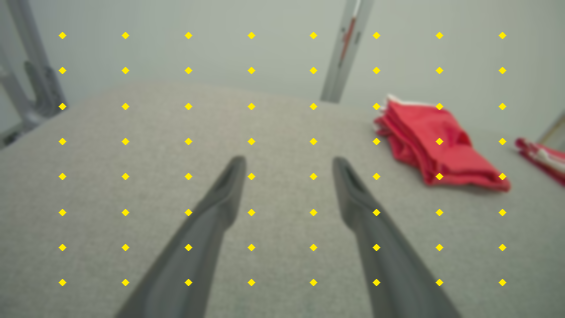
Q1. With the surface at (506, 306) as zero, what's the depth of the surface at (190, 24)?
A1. About 477 mm.

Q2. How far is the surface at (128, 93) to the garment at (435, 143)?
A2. About 508 mm.

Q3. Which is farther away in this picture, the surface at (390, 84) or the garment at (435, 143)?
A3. The surface at (390, 84).

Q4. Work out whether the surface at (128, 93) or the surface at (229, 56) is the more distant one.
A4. The surface at (229, 56).

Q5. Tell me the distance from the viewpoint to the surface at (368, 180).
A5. About 272 mm.

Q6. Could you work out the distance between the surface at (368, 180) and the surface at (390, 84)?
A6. About 646 mm.

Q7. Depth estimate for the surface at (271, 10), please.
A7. About 644 mm.

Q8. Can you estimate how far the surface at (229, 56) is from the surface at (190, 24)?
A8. About 149 mm.

